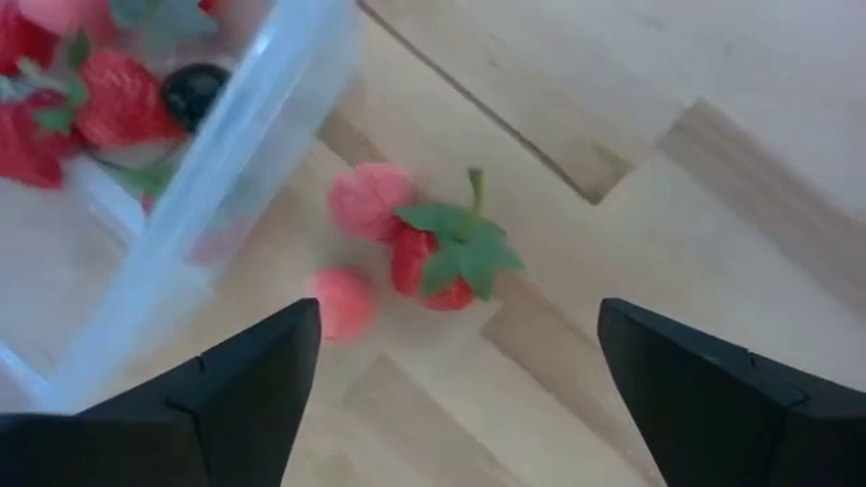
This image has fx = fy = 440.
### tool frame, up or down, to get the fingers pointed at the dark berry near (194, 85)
Shift up.

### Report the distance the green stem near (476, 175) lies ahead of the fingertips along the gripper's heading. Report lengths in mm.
Approximately 50 mm.

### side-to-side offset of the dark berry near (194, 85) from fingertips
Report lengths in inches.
That's 3.5 in to the left.

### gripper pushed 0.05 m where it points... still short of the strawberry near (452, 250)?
No

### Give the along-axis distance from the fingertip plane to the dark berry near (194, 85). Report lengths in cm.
About 5.8 cm, forward only.

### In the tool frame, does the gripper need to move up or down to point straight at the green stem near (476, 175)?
Move up.

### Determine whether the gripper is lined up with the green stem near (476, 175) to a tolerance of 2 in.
Yes

